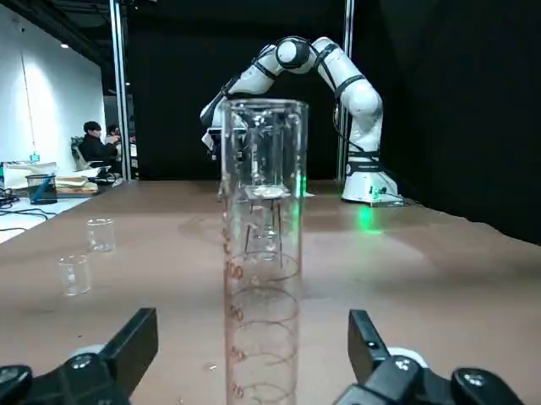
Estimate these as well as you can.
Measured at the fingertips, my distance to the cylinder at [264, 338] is 3 cm.
